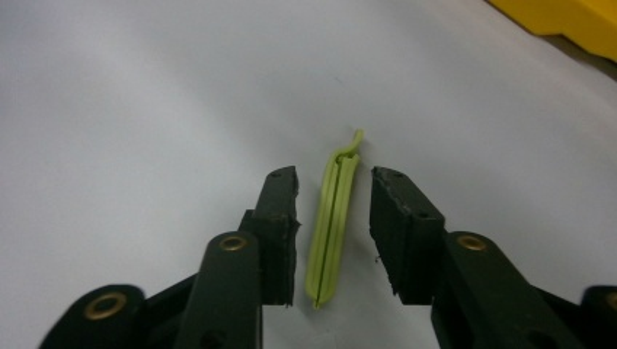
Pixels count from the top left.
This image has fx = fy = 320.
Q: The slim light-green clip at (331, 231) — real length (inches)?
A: About 2.4 in, I think.
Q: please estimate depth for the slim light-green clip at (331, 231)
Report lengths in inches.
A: Looks like 4.5 in.
